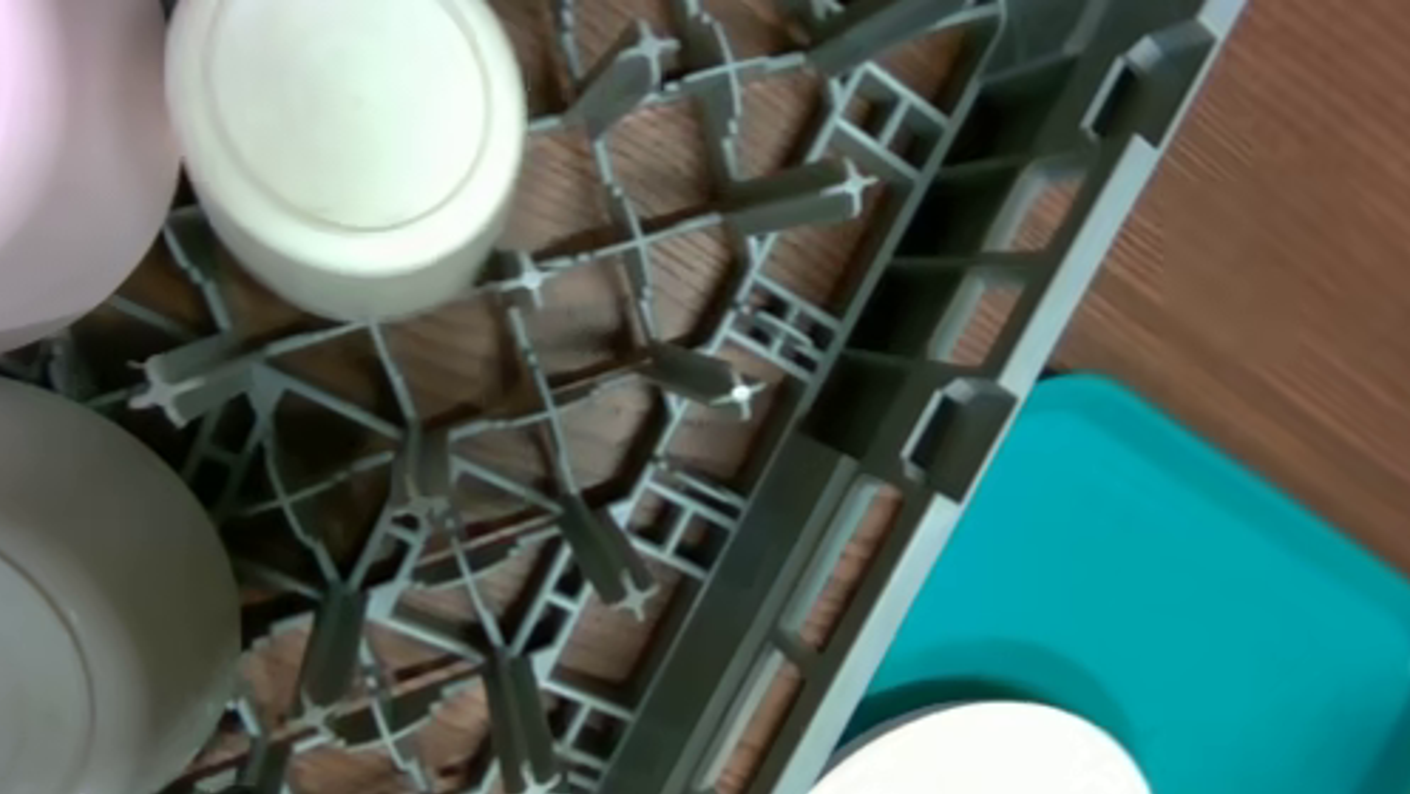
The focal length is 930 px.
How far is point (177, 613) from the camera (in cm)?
20.1
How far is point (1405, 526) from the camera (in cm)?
40.8
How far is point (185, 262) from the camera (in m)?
0.230
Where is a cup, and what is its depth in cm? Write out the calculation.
Location: (347, 143)
Edges: (185, 161), (520, 161)
Size in the image = 520 - 185 = 335 px
Physical size ~ 5.4 cm
Distance from the camera = focal length * physical size / size in the image = 930 * 5.4 / 335 = 15.0 cm
